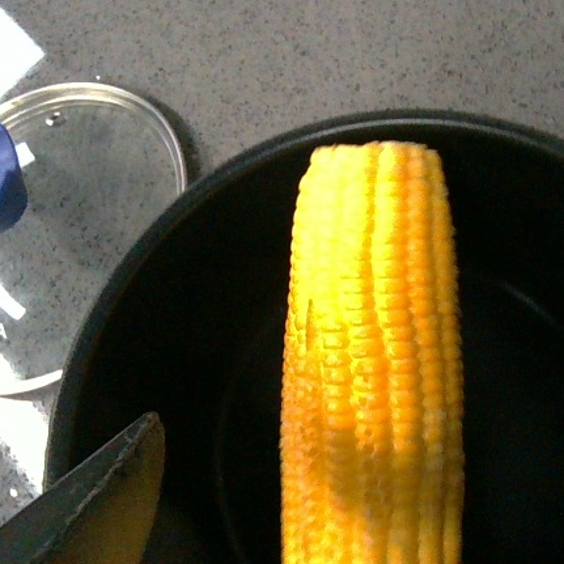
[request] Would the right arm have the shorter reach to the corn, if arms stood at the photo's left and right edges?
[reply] yes
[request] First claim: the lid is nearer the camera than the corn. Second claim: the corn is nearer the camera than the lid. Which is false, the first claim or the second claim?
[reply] the first claim
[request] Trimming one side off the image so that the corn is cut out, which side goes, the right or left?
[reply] right
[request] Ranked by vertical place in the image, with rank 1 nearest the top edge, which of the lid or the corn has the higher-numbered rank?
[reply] the corn
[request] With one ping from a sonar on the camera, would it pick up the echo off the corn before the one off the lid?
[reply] yes
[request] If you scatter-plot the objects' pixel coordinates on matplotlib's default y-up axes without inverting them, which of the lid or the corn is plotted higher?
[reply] the corn
